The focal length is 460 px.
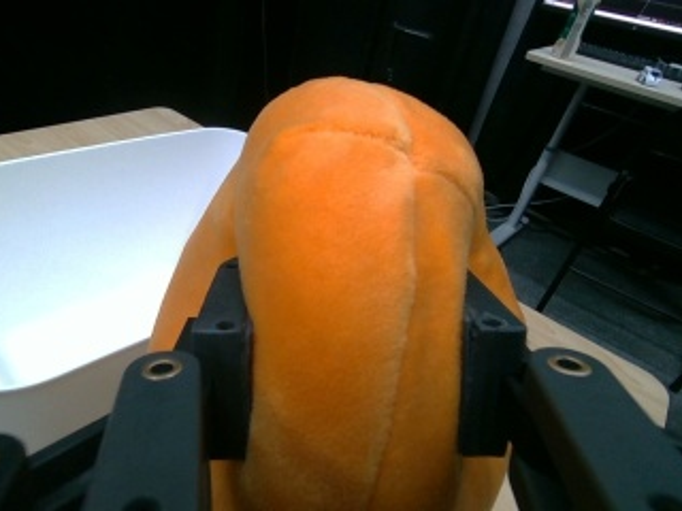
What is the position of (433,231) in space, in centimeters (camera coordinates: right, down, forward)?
(1.5, -0.4, 7.6)

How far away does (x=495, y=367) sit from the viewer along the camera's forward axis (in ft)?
0.250

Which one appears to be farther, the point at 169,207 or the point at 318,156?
the point at 169,207

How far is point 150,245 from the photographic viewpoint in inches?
15.41

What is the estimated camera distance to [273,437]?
7.0 cm

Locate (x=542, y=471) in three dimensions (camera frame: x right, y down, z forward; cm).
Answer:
(2.9, 3.1, 6.9)

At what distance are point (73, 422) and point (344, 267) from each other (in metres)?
0.174

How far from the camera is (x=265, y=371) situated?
0.071m

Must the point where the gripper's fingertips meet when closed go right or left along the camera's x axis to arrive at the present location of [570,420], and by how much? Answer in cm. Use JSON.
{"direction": "right", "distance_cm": 3.0}

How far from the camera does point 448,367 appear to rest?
7.5cm

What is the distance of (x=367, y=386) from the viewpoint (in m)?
0.069

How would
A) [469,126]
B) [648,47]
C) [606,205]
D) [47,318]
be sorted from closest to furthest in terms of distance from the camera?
[47,318]
[606,205]
[648,47]
[469,126]

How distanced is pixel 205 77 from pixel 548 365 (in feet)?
5.439

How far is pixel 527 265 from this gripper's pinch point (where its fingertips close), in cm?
189.7

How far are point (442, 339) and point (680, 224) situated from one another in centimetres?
166.2

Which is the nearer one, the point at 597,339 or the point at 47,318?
the point at 47,318

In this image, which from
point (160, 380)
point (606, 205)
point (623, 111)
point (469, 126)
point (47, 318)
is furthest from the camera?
point (469, 126)

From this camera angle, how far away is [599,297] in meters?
1.819

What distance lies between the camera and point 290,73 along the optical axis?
1776 mm

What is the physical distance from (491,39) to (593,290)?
1118 mm

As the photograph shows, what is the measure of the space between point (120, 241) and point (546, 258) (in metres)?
1.866

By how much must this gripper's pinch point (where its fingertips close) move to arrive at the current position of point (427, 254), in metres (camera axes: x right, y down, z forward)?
(0.015, -0.009, -0.038)

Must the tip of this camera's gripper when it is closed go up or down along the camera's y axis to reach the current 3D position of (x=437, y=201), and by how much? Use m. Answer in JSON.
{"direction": "up", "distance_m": 0.017}

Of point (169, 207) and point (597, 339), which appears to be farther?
point (597, 339)

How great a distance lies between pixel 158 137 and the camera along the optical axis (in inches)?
13.53

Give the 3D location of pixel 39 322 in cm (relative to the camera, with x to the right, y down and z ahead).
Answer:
(-23.3, 5.2, 33.6)

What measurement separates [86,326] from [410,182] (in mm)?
363
